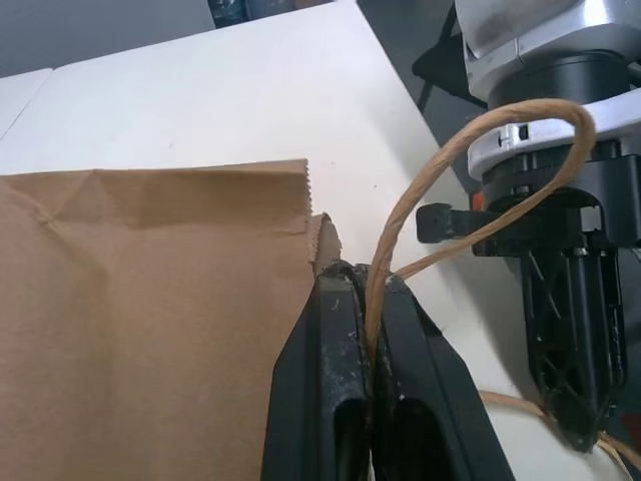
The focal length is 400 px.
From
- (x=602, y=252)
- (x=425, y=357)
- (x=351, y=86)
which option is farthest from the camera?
(x=351, y=86)

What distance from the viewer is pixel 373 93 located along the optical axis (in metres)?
0.330

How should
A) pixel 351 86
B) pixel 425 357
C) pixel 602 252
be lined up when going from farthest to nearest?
pixel 351 86
pixel 602 252
pixel 425 357

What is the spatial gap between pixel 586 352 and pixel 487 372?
43 mm

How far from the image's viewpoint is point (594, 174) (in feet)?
0.425

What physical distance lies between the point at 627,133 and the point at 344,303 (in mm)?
121

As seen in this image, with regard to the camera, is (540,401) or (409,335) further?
(540,401)

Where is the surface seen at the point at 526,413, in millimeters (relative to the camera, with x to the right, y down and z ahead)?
(81, 68, 156)

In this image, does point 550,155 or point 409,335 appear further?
point 550,155

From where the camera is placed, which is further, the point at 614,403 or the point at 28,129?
the point at 28,129

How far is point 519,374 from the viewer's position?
6.54 inches

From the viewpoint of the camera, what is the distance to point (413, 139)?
0.936ft

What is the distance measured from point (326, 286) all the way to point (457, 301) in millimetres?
136

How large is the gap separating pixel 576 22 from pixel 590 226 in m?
0.072

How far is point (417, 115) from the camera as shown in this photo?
0.303 meters

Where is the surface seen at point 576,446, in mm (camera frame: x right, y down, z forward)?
(95, 77, 146)

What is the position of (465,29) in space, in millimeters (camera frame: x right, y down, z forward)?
(61, -91, 167)

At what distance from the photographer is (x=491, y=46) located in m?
0.161

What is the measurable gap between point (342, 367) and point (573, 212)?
0.114 m

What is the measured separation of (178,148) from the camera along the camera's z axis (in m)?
0.326

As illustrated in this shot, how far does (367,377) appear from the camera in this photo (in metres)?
0.060

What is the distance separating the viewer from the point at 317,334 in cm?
6.6
